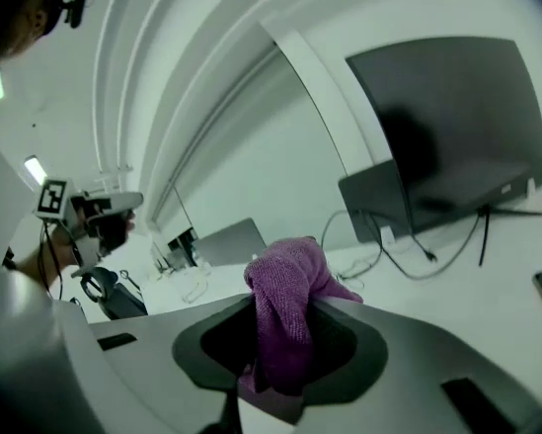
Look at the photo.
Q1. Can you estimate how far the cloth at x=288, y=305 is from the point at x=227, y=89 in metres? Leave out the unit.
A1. 1.139

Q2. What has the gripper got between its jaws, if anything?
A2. A purple cloth

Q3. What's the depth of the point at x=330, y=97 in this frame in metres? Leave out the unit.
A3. 0.389

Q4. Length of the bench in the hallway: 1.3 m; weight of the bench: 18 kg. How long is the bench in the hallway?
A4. The bench in the hallway is 1.3 m long.

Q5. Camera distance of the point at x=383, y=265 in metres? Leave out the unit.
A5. 0.335

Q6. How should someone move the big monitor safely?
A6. Unplug its cables first, then lift it by its frame or stand without pressing on the screen.

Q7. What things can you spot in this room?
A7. Monitor, laptop, cables, purple cloth, gripper, ceiling light

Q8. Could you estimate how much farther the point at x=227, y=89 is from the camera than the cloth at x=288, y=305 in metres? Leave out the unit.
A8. 0.688

